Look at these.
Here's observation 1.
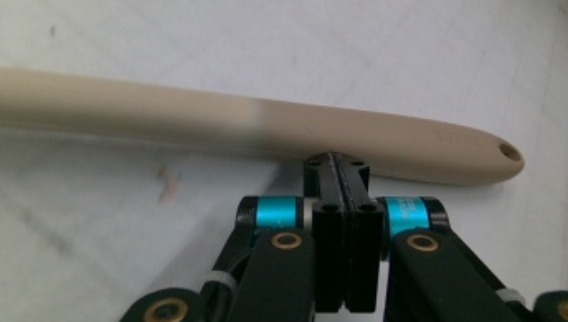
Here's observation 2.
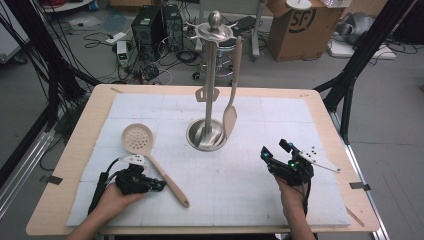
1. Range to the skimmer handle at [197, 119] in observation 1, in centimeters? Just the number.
8.6
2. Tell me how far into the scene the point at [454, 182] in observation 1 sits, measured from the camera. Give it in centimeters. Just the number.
13.6
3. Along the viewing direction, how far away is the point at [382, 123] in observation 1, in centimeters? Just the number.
11.5
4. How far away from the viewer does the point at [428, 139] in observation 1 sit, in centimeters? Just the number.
12.4
